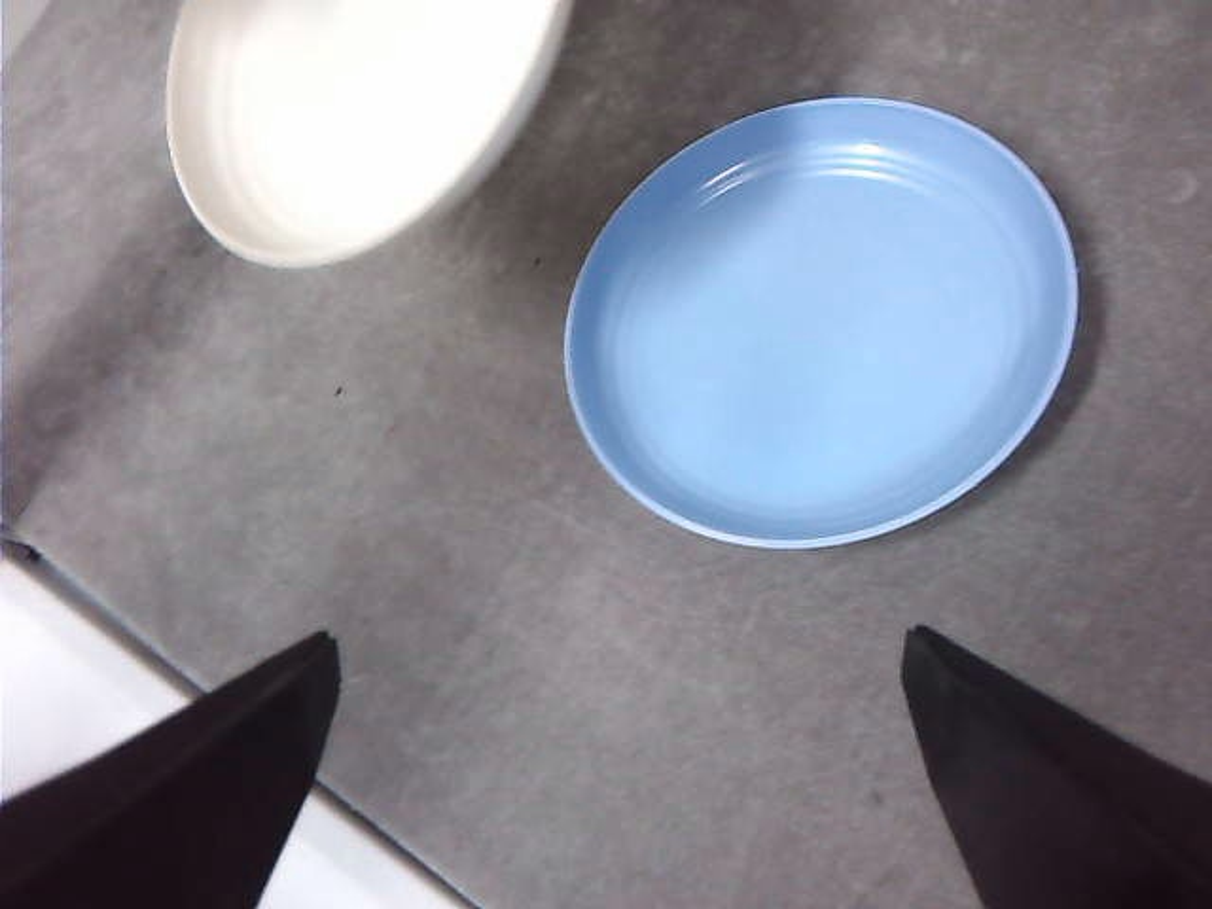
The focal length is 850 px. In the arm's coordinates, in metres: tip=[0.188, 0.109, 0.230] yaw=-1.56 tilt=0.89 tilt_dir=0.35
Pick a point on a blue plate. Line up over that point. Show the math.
Blue plate: pixel (822, 320)
Spot straight below the gripper: (843, 780)
Gap right in the image ≈ 0.012 m (measured parallel to the ground, though from here the point appears left of the landing spot)
Gap up in the image ≈ 0.179 m
Image right, in the arm's axes = (cos(yaw), sin(yaw)) = (cos(-1.56), sin(-1.56)) = (0.011, -1.000)
Image up, in the arm's axes = (-sin(yaw), cos(yaw)) = (1.000, 0.011)
Move = gap right · image right + gap up · image up = 0.012 · (0.011, -1.000) + 0.179 · (1.000, 0.011) = (0.179, -0.010) m
New position = tip + move = (0.188, 0.109) + (0.179, -0.010) = (0.367, 0.099) m
Distance to move = √(0.179² + (-0.010)²) = 0.179 m
Lined up to begin with (within 0.02 m)? 0.179 ≥ 0.02, so no
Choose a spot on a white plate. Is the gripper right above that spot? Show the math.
White plate: pixel (341, 114)
Spot straight below the gripper: (843, 780)
Gap right in the image ≈ -0.159 m
Gap up in the image ≈ 0.251 m
Image right, in the arm's axes = (cos(yaw), sin(yaw)) = (cos(-1.56), sin(-1.56)) = (0.011, -1.000)
Image up, in the arm's axes = (-sin(yaw), cos(yaw)) = (1.000, 0.011)
Move = gap right · image right + gap up · image up = -0.159 · (0.011, -1.000) + 0.251 · (1.000, 0.011) = (0.249, 0.162) m
New position = tip + move = (0.188, 0.109) + (0.249, 0.162) = (0.437, 0.271) m
Distance to move = √(0.249² + 0.162²) = 0.297 m
Lined up (within 0.02 m)? 0.297 ≥ 0.02, so no
